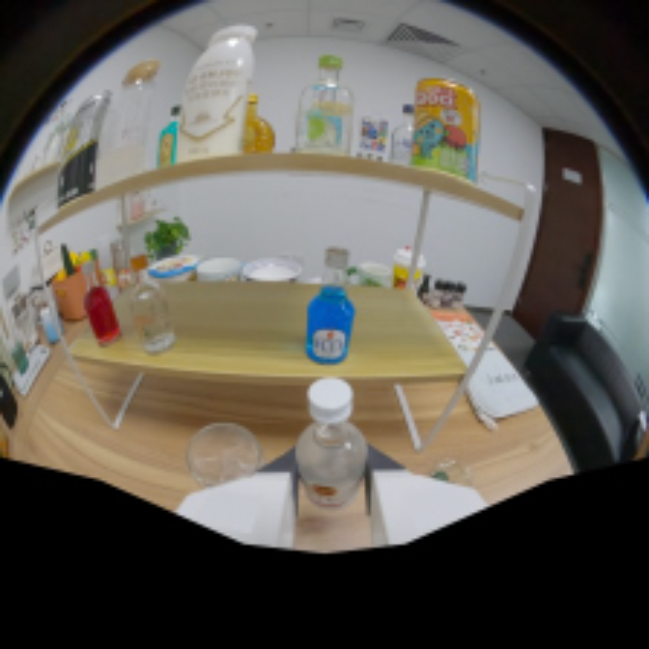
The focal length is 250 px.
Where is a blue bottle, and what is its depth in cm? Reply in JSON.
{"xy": [331, 325], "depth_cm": 20.2}
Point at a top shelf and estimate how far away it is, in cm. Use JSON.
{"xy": [291, 163], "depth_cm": 12.1}
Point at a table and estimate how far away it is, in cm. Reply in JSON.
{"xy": [131, 436], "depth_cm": 27.2}
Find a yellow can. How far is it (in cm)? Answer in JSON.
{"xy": [441, 128], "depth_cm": 12.0}
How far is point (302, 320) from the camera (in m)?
0.287
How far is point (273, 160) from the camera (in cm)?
11.9
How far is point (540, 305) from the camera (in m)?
1.949
